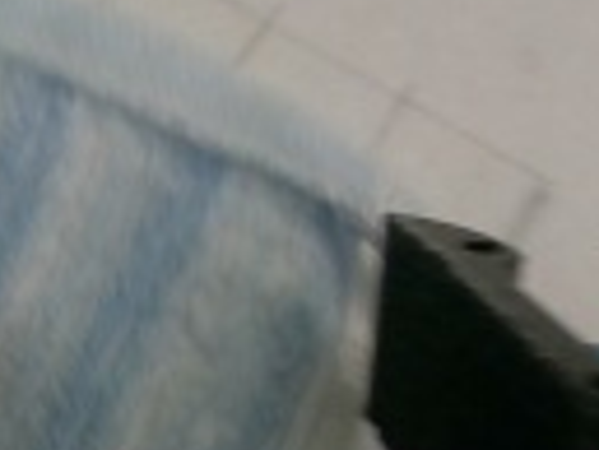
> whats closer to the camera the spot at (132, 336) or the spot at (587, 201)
Out of the spot at (132, 336) and the spot at (587, 201), closest to the camera is the spot at (132, 336).
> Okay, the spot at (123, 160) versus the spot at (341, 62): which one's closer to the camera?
When the spot at (123, 160) and the spot at (341, 62) are compared by distance to the camera, the closer is the spot at (123, 160).
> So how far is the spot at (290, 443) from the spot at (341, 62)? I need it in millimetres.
The distance of the spot at (290, 443) from the spot at (341, 62) is about 51 mm.
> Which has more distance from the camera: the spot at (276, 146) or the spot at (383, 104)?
Between the spot at (383, 104) and the spot at (276, 146), the object deeper in the scene is the spot at (383, 104).
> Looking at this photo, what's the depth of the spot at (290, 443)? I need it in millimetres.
The spot at (290, 443) appears at a camera distance of 113 mm.
